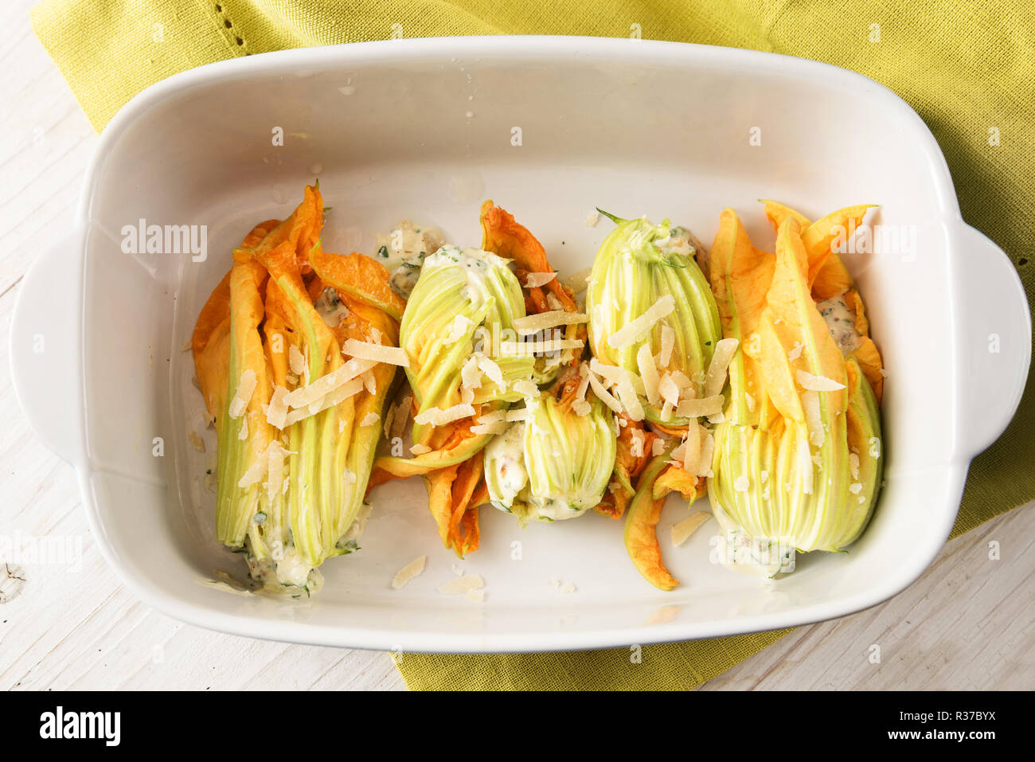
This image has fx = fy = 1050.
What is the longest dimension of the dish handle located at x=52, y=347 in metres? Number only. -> 0.063
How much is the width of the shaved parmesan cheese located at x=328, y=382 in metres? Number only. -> 0.005
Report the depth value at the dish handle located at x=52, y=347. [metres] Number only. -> 0.318
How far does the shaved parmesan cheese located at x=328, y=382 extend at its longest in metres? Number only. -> 0.030
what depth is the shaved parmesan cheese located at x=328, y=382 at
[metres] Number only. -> 0.338
